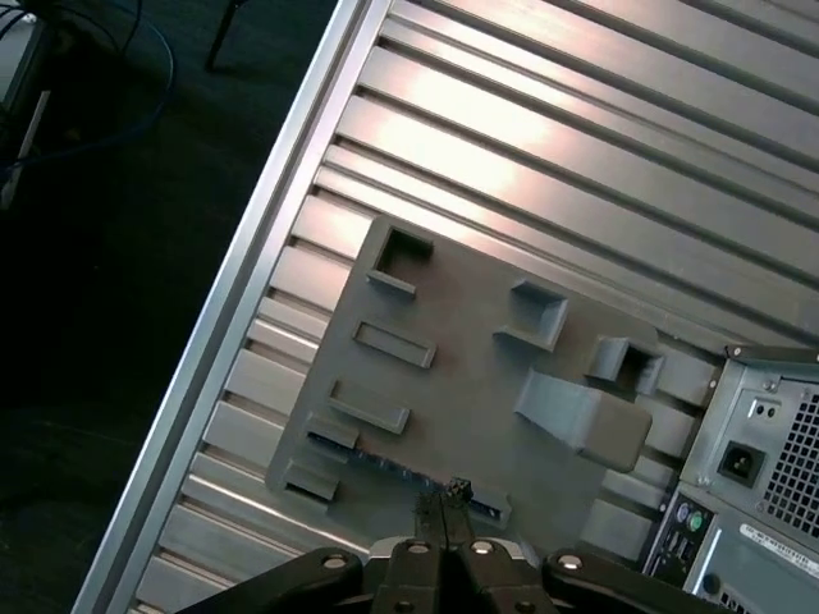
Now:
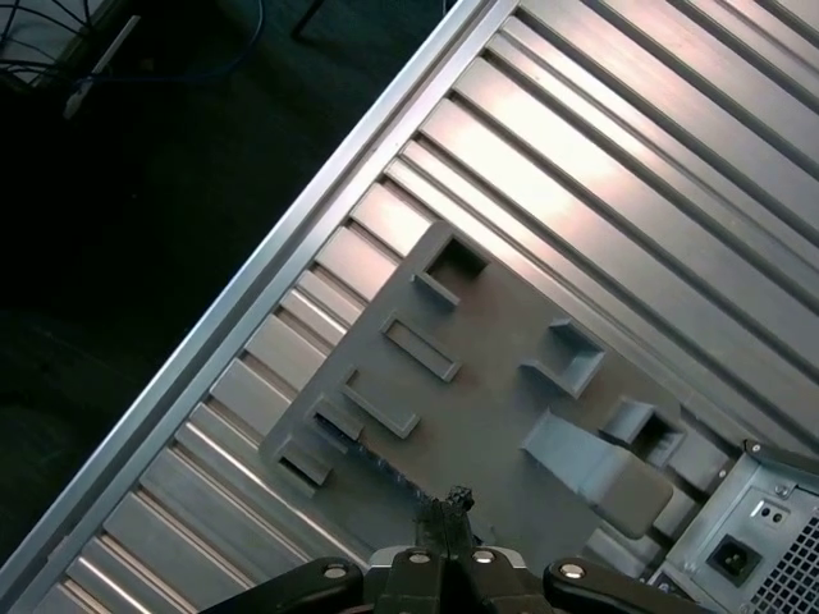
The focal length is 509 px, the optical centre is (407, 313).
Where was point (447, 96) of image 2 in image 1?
[355, 93]
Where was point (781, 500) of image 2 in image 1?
[771, 395]
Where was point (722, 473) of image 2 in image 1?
[712, 384]
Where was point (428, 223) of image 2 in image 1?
[369, 221]
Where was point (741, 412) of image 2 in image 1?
[716, 321]
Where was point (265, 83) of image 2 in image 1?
[193, 123]
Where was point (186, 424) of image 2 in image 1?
[189, 476]
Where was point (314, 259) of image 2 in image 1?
[268, 285]
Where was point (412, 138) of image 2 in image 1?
[332, 143]
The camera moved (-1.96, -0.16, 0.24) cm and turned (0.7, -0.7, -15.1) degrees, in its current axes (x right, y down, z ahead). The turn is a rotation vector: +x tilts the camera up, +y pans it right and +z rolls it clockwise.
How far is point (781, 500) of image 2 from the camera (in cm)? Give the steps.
Match in image 1: (771, 395)
Lens distortion: small
With the camera's turn undone = (771, 395) rotated by (-0.7, 0.7, 15.1) degrees = (746, 496)
Shift in x = 746 − 781 = -35 px
Pixels from centre = 746 − 407 = 339 px
Depth = (focal length × move right − pixels from centre × move ahead) ÷ shift = (509 × (-1.96) − 339 × 0.24) ÷ (-35) = (-997.64 − 81.36) ÷ (-35) = -1079 ÷ (-35) = 30.8 cm
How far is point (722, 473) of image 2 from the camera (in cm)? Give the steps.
Match in image 1: (712, 384)
Lens distortion: small
With the camera's turn undone = (712, 384) rotated by (-0.7, 0.7, 15.1) degrees = (691, 469)
Shift in x = 691 − 722 = -31 px
Pixels from centre = 691 − 407 = 284 px
Depth = (focal length × move right − pixels from centre × move ahead) ÷ shift = (509 × (-1.96) − 284 × 0.24) ÷ (-31) = (-997.64 − 68.16) ÷ (-31) = -1065.8 ÷ (-31) = 34.4 cm
